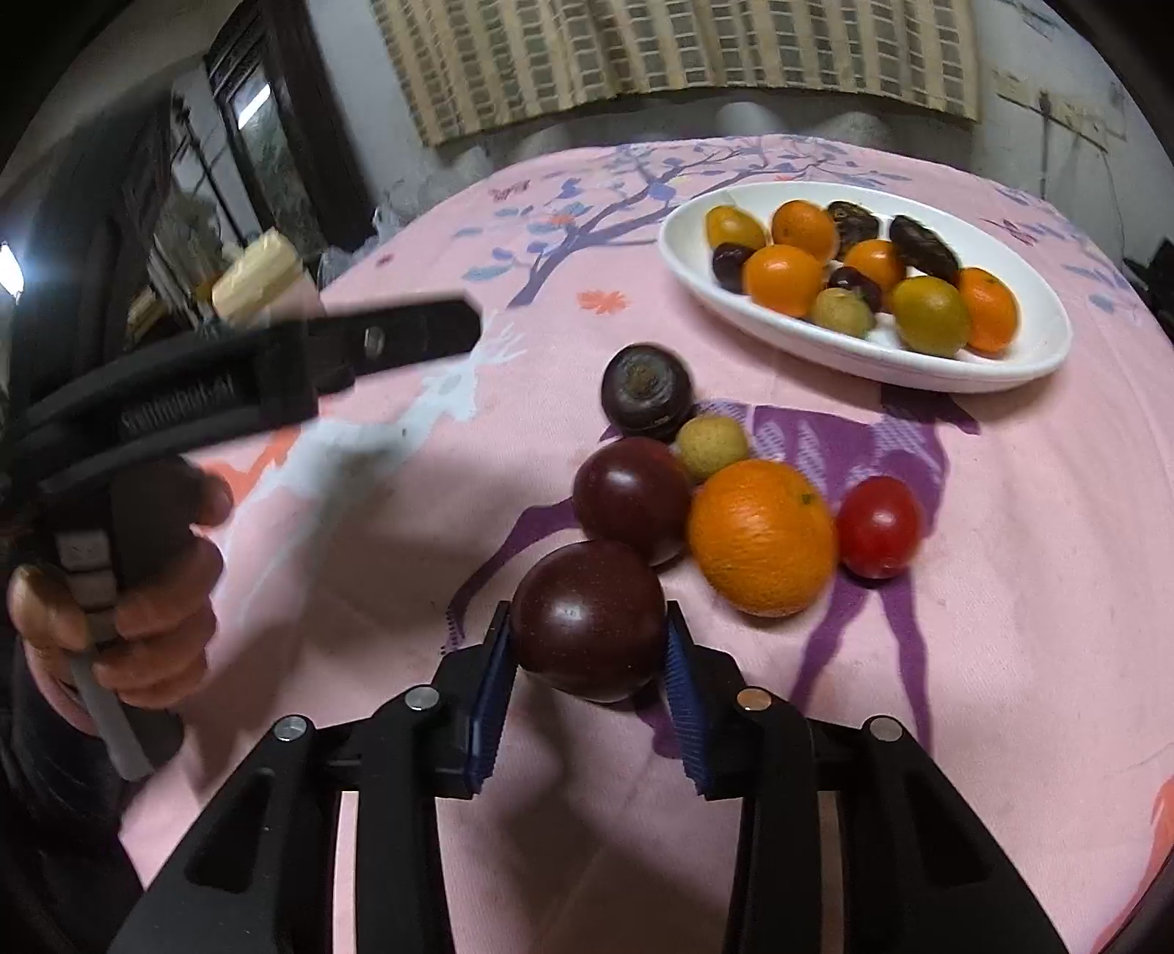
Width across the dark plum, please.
About 38mm, judging by the image.
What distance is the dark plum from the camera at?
Estimated at 101mm.
